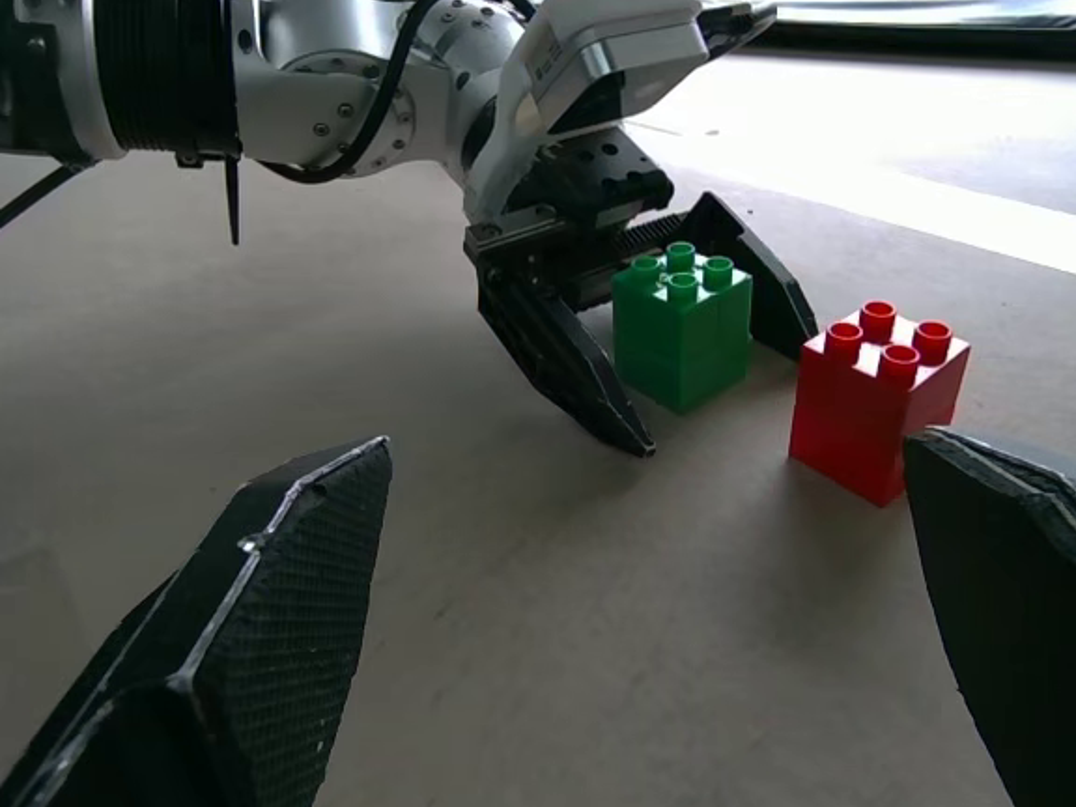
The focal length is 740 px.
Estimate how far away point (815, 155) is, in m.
0.399
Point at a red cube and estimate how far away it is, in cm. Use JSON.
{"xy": [877, 400], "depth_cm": 17.8}
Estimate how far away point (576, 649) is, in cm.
16.2
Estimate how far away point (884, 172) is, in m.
0.375
